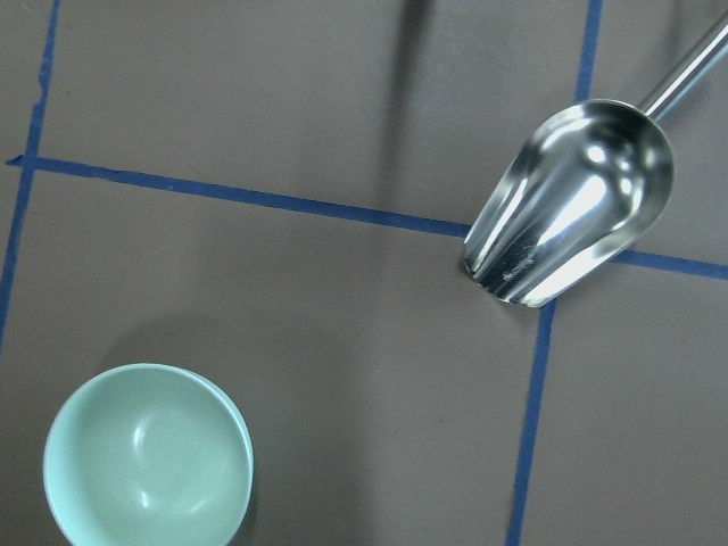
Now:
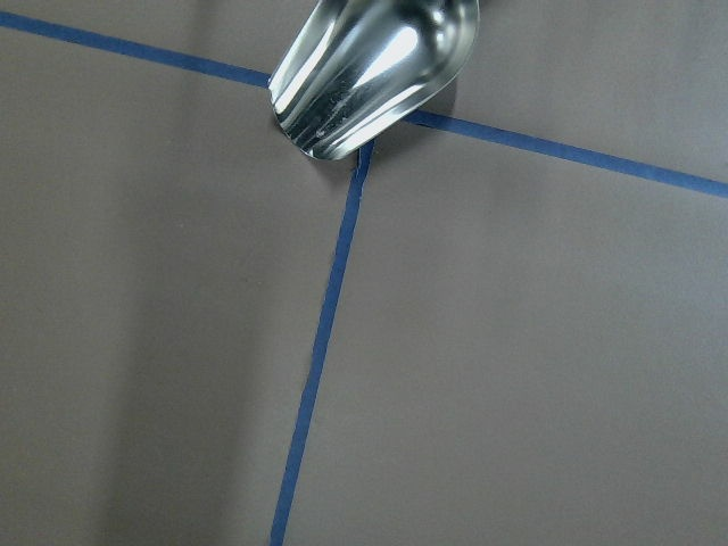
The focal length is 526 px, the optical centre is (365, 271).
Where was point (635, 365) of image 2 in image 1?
out of view
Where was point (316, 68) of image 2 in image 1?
[508, 221]
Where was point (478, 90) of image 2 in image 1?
[659, 223]
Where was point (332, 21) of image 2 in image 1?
[523, 180]
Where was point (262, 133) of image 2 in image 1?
[450, 278]
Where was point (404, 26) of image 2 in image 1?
[591, 176]
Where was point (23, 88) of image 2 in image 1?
[226, 252]
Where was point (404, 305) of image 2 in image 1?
[602, 439]
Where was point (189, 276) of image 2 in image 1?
[388, 421]
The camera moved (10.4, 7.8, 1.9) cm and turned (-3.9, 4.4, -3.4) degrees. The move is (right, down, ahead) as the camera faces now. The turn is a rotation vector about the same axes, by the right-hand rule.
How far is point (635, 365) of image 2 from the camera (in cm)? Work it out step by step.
Same point in image 1: out of view, so can't triangulate
Estimated depth: about 38.0 cm
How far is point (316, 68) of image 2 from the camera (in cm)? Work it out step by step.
Same point in image 1: (508, 221)
Lens distortion: small
Corrected for the turn = (508, 221) rotated by (3.9, -4.4, 3.4) degrees = (470, 193)
Parallax in x = 470 - 316 = 154 px
Pixels from centre = 470 - 365 = 105 px
Depth = (focal length * move right - pixels from centre * move ahead) / parallax = (526 * 10.4 - 105 * 1.9) / 154 = (5470.4 - 199.5) / 154 = 5270.9 / 154 = 34.2 cm
